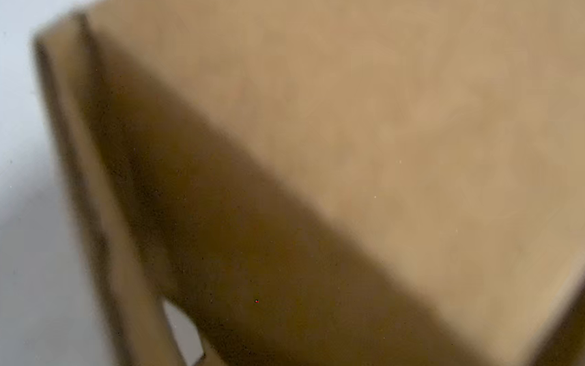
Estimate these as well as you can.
When you look at this photo, can you tell me which of the two, the spot at pixel (55, 328) or the spot at pixel (27, 187), is positioned farther away from the camera that took it? Format: JSON
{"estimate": "spot at pixel (27, 187)"}
I want to know how far the spot at pixel (7, 135) is from the camera. [inches] Format: JSON
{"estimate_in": 9.4}
Between the spot at pixel (5, 217) and the spot at pixel (7, 135), how far is it? [inches] Format: JSON
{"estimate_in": 1.9}
3.7 in — is the spot at pixel (75, 290) closer than that to the camera? Format: JSON
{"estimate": false}
So how far away from us is the spot at pixel (5, 217) in this picture? [inches] Format: JSON
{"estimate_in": 8.4}
At what distance from the camera does the spot at pixel (47, 276) appear? [inches] Format: JSON
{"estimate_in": 7.8}
Depth estimate for the spot at pixel (77, 337), please. [inches] Format: JSON
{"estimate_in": 7.3}
